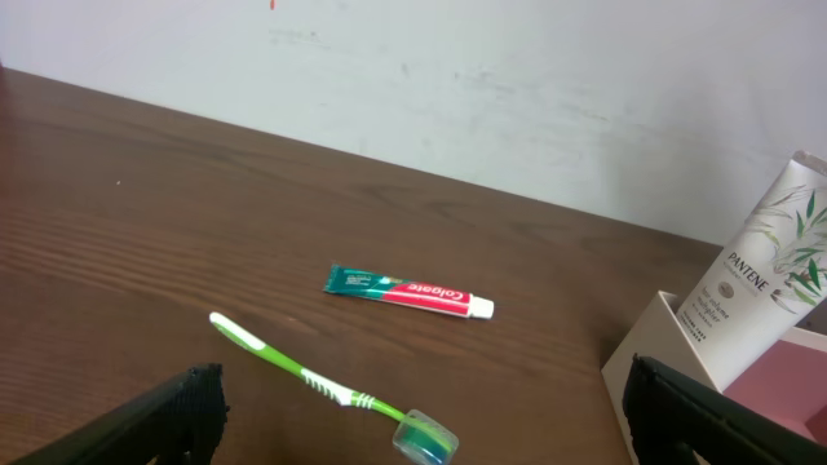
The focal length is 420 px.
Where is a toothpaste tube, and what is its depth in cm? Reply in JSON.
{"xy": [357, 283], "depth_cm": 36.2}
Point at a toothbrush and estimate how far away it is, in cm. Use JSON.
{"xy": [427, 441], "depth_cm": 25.2}
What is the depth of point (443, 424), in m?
0.281
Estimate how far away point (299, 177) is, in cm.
51.8
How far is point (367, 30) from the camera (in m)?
0.527
